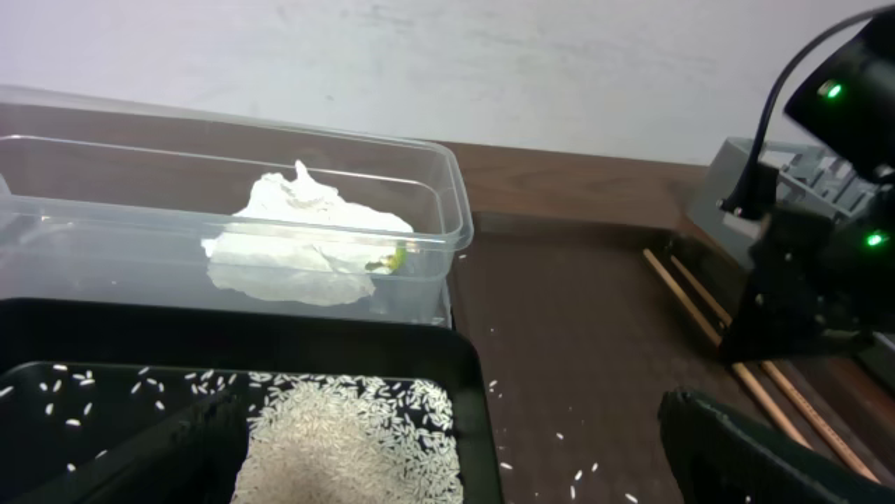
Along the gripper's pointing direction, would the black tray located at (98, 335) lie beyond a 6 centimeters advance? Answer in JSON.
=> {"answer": true}
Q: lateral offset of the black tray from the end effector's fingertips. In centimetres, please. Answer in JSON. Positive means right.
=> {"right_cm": -19}
